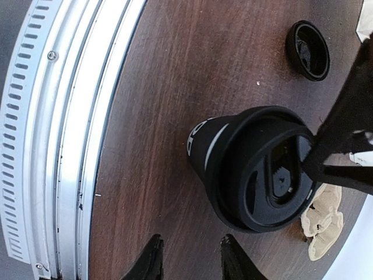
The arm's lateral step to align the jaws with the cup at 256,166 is 0.03 m right.
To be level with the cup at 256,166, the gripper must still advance 0.02 m.
